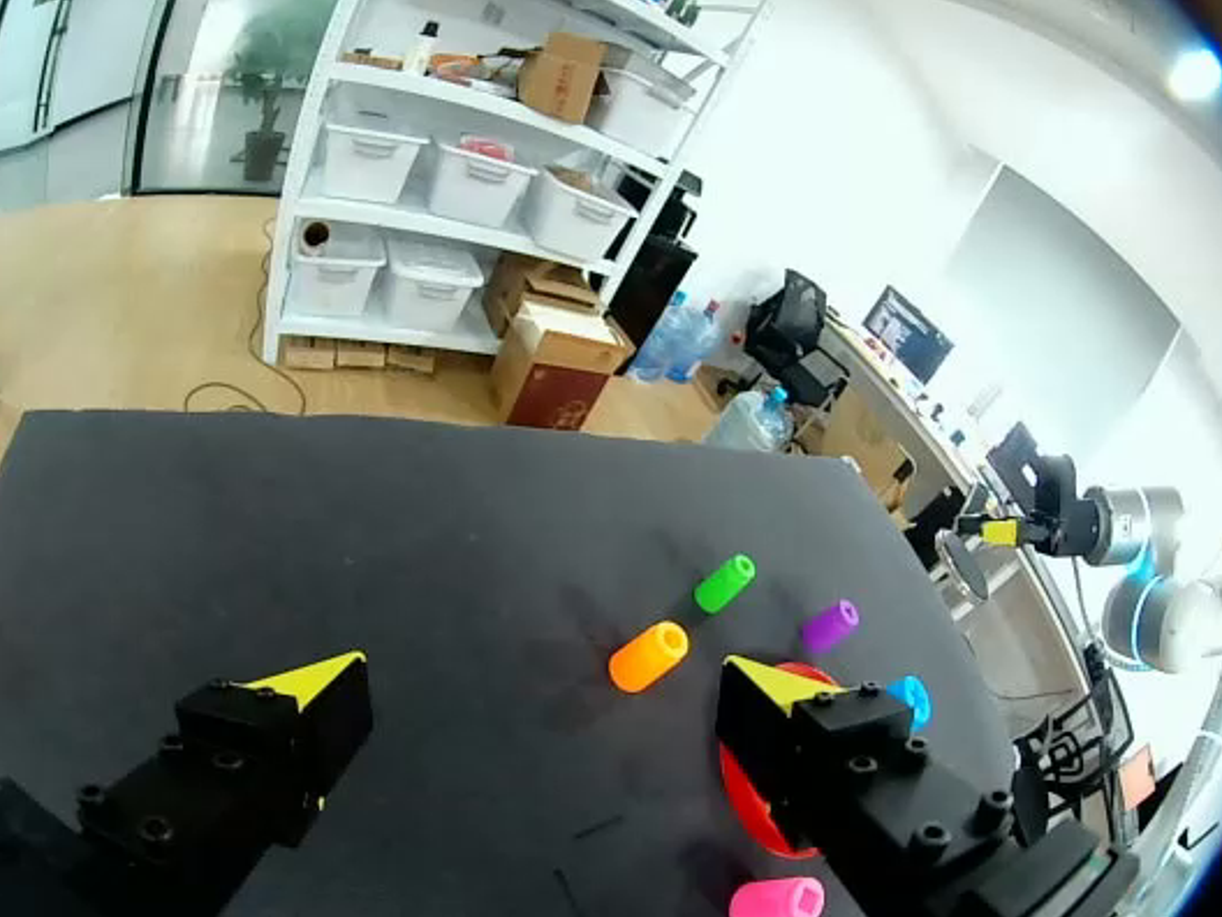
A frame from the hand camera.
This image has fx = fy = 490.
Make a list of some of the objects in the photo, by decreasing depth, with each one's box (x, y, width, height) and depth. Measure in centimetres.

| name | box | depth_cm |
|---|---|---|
| large water bottle | [627, 289, 63, 91] | 235.9 |
| large water bottle | [667, 301, 53, 81] | 235.2 |
| black office chair | [717, 271, 130, 137] | 228.7 |
| computer monitor | [866, 285, 88, 99] | 222.3 |
| large water bottle | [704, 387, 88, 65] | 194.1 |
| white metal shelf | [280, 292, 222, 62] | 165.8 |
| cardboard box | [484, 252, 115, 84] | 163.2 |
| cardboard box | [491, 303, 143, 128] | 157.4 |
| cardboard box | [336, 340, 51, 28] | 147.2 |
| white plastic bin | [387, 239, 97, 92] | 145.3 |
| cardboard box | [282, 338, 54, 33] | 137.8 |
| white plastic bin | [525, 169, 111, 93] | 133.3 |
| white plastic bin | [287, 225, 100, 92] | 131.0 |
| white plastic bin | [428, 141, 109, 86] | 121.3 |
| white metal shelf | [294, 174, 322, 102] | 118.3 |
| white plastic bin | [588, 67, 106, 90] | 106.0 |
| white plastic bin | [322, 123, 106, 81] | 104.0 |
| orange plastic cup | [609, 621, 81, 71] | 29.2 |

